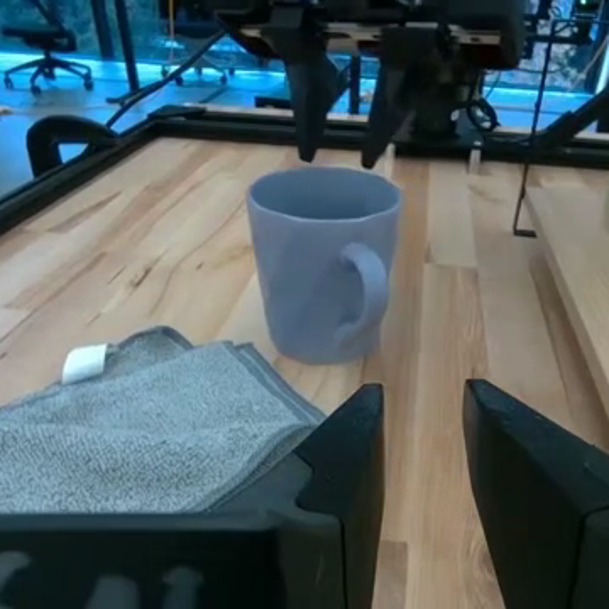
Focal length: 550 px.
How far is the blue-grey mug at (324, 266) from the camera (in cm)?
34.9
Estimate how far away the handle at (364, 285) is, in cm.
30.5
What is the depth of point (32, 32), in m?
4.514
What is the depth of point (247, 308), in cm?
38.9
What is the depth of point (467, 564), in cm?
23.1
